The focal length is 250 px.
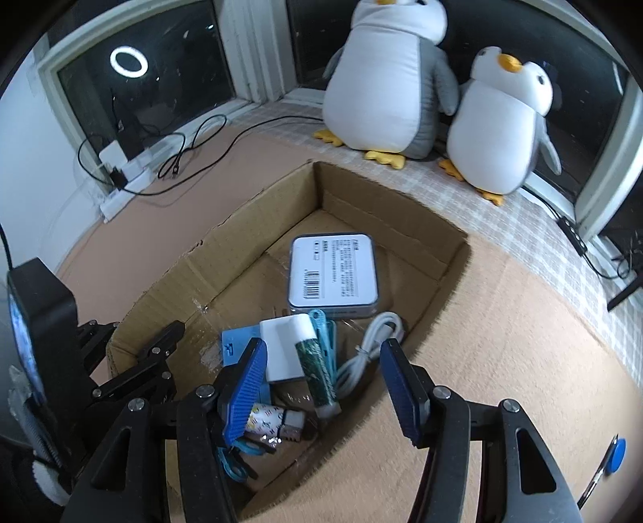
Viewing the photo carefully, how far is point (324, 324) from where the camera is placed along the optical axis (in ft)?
0.568

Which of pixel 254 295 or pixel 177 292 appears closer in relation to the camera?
pixel 177 292

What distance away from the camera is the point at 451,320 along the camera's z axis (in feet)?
0.651

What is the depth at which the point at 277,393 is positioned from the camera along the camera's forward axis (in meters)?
0.175

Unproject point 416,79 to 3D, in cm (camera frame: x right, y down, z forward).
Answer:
(11.7, -24.9, 21.7)

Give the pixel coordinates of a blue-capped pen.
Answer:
[611, 455]

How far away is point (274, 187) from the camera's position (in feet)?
0.688

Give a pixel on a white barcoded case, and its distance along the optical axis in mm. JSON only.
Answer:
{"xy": [334, 274], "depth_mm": 192}

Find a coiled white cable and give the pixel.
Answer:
(370, 350)

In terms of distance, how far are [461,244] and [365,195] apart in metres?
0.097

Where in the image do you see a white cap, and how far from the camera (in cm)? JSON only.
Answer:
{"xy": [303, 328], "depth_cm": 16.4}

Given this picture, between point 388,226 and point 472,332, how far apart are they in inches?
4.91

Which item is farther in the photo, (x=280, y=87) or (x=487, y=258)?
(x=280, y=87)

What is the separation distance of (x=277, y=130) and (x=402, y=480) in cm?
52.3

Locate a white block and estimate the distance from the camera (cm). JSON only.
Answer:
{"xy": [281, 350], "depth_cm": 17.1}

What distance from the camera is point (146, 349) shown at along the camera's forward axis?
15.1cm

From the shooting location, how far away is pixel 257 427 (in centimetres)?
14.6

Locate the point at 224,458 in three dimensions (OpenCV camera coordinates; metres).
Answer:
(-0.074, 0.134, 0.139)

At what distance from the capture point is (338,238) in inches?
8.23

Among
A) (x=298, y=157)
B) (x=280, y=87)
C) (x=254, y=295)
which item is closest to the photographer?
(x=254, y=295)

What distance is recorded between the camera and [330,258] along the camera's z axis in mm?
200

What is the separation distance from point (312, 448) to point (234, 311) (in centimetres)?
13.5
